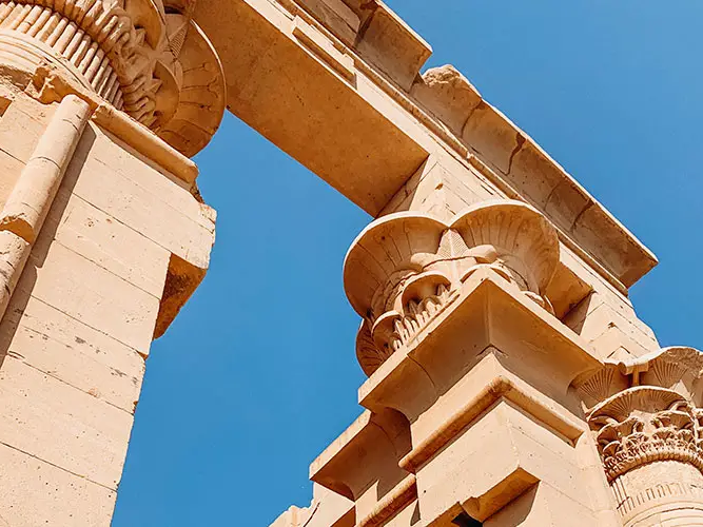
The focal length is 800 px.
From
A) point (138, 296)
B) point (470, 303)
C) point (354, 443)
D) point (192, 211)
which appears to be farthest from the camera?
point (354, 443)

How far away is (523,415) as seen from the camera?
4.95m

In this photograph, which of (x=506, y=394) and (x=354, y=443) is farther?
(x=354, y=443)

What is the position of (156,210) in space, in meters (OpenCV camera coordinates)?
(-0.96, -0.26, 3.93)

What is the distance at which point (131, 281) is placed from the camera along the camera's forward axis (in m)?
3.47

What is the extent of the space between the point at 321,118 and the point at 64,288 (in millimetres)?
5007

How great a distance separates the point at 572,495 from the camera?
15.5ft

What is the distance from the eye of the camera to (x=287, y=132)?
799 cm

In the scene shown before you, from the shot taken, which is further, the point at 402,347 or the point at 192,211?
the point at 402,347

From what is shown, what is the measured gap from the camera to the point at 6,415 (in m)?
2.63

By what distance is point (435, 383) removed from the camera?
538 cm

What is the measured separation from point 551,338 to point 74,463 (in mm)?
3601

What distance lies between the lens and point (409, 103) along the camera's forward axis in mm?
8381

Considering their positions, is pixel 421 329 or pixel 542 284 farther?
pixel 542 284

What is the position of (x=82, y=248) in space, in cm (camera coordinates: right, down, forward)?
(-113, -6, 338)

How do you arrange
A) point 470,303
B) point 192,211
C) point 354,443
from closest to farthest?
point 192,211 → point 470,303 → point 354,443

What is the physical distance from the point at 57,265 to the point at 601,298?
682 cm

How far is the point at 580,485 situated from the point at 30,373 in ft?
11.2

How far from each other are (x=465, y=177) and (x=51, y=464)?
618cm

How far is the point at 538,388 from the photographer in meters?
5.22

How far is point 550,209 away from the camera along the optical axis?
9420 millimetres

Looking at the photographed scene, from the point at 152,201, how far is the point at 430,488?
8.04 ft

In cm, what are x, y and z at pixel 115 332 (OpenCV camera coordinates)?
(-95, 28, 321)
